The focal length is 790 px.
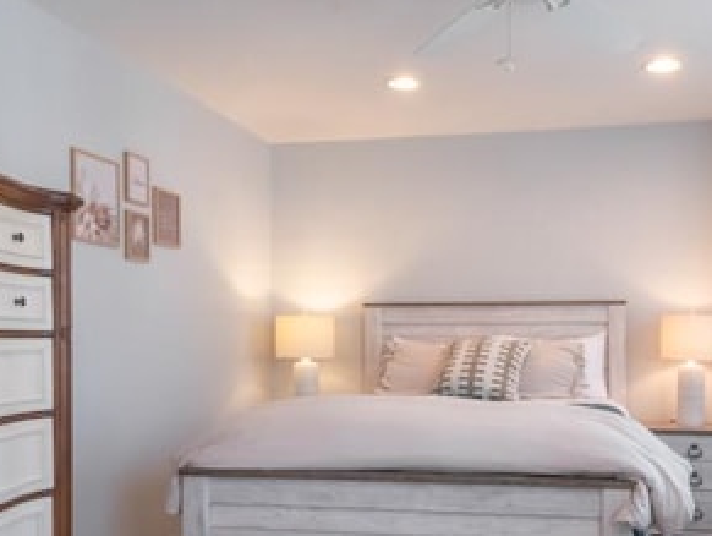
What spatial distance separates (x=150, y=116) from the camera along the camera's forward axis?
3864mm

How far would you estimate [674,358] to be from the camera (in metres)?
4.22

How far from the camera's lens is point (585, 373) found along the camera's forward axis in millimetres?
4117

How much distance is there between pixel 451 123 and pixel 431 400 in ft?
6.97

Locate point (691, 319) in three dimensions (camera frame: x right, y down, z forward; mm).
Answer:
(1777, 282, 4160)

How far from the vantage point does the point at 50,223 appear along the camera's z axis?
90.6 inches

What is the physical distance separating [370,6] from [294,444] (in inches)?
63.6

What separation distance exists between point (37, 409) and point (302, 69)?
85.1 inches

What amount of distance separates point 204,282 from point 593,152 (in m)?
2.37

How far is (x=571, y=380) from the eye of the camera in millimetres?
4034

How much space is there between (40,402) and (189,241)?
203 cm

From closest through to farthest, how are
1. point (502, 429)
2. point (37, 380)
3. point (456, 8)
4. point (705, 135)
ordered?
point (37, 380)
point (502, 429)
point (456, 8)
point (705, 135)

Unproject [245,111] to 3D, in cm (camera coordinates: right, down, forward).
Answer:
(-60, -83, 450)

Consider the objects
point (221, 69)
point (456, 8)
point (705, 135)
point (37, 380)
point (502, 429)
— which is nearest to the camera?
point (37, 380)

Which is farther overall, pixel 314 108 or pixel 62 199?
pixel 314 108

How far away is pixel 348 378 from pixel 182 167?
66.1 inches

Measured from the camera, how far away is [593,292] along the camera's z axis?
464cm

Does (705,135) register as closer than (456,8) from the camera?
No

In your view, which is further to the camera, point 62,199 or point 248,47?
point 248,47

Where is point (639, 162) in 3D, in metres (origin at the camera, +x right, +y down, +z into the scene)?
(1.64, -0.59, 4.65)

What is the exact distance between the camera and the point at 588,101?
4.25 metres

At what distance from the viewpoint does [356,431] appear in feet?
8.80

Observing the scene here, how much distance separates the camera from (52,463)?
87.9 inches
